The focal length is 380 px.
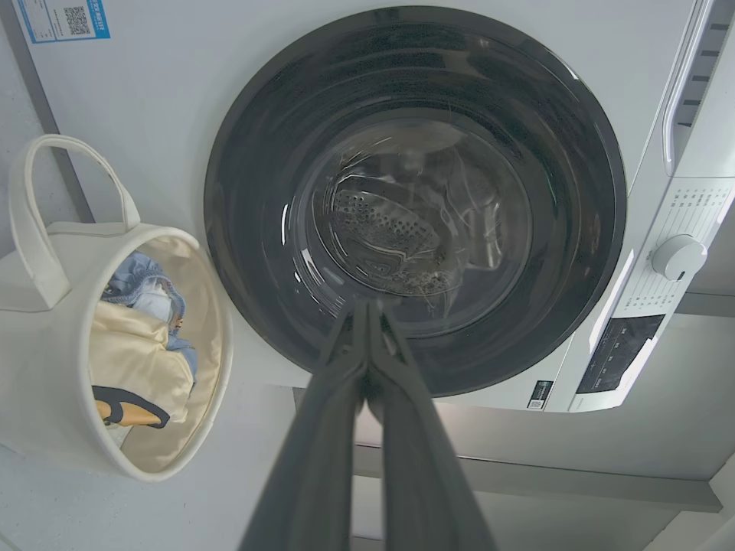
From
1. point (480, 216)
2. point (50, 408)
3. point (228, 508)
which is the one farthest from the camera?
point (228, 508)

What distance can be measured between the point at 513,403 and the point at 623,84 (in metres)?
0.471

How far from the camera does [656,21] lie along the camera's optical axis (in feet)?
1.028

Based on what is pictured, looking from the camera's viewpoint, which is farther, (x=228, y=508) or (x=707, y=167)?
(x=228, y=508)

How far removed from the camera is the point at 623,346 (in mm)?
520

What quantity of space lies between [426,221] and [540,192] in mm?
144

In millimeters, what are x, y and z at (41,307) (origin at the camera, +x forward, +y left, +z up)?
(319, 279, -27)

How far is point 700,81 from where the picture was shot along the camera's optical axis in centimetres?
33.5

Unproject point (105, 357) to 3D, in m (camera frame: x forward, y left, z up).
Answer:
(0.378, 0.263, -0.083)

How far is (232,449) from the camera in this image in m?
1.168

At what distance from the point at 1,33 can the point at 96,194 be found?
0.668ft

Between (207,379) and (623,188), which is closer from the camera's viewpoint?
(623,188)

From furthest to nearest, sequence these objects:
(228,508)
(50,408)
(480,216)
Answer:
(228,508) → (480,216) → (50,408)

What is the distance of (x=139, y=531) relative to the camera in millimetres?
758

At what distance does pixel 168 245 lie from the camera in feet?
1.585

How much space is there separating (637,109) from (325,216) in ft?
1.215

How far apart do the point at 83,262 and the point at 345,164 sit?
28.7 cm

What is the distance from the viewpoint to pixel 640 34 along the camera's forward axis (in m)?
0.321

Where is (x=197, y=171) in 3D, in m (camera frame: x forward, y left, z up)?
(0.465, 0.211, 0.128)

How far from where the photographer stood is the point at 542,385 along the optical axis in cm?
57.6

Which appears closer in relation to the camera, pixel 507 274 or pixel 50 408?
pixel 50 408

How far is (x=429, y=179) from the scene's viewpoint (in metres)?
0.458

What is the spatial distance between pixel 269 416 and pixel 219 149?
4.211 ft
